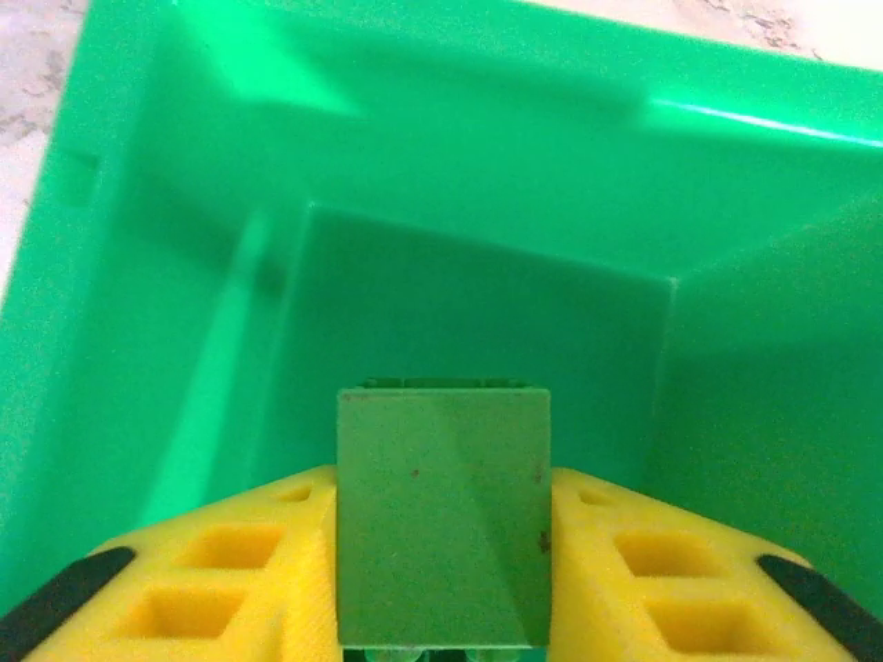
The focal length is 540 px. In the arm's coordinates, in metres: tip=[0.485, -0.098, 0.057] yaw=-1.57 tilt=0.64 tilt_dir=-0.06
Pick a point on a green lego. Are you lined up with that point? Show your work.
Green lego: pixel (442, 538)
Going straight down, the gripper lands at: (445, 496)
Gap right in the picture: about -0.001 m
Gap up in the picture: about -0.003 m
Picture right, in the arm's axes = (cos(yaw), sin(yaw)) = (cos(-1.57), sin(-1.57)) = (0.001, -1.000)
Picture up, in the arm's axes = (-sin(yaw), cos(yaw)) = (1.000, 0.001)
Move = gap right * picture right + gap up * picture up = -0.001 * (0.001, -1.000) + (-0.003) * (1.000, 0.001) = (-0.003, 0.001) m
Target = tip + move = (0.485, -0.098) + (-0.003, 0.001) = (0.482, -0.097) m
Length of the move = sqrt((-0.003)^2 + 0.001^2) = 0.003 m
Lined up (within 0.02 m)? 0.003 < 0.02, so yes
